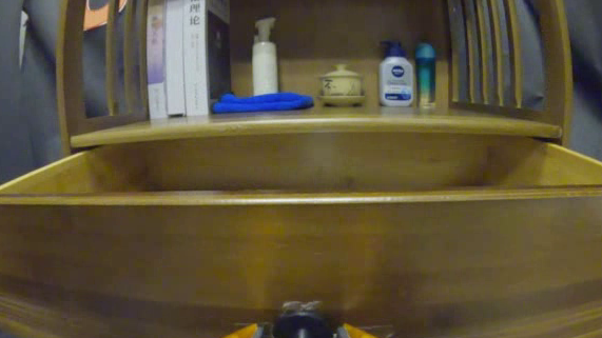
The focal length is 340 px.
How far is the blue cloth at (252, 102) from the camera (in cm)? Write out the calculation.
True span ≈ 15.2 cm
Opposite edges: (213, 104), (313, 99)
Span in the image = √((313 − 213)² + (104 − 99)²) = 100 px
Depth = focal length × true span / span in the image = 340 × 15.2 / 100 = 51.7 cm
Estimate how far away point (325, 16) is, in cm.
55.3
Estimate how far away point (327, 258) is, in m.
0.14
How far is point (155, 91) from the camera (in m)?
0.47
